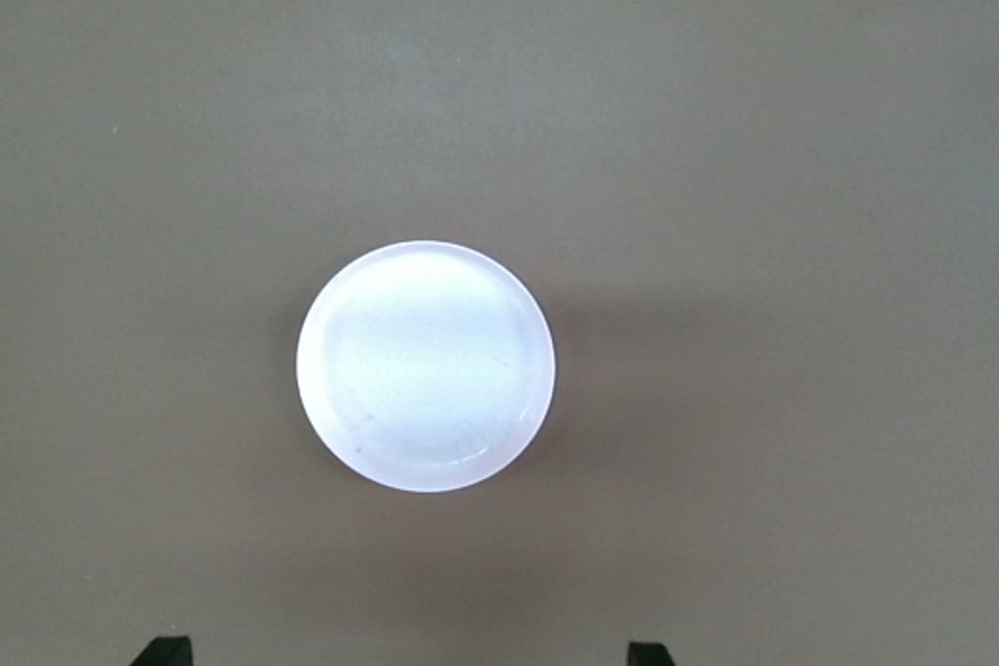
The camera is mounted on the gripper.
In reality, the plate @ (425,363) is 18.6 cm wide.
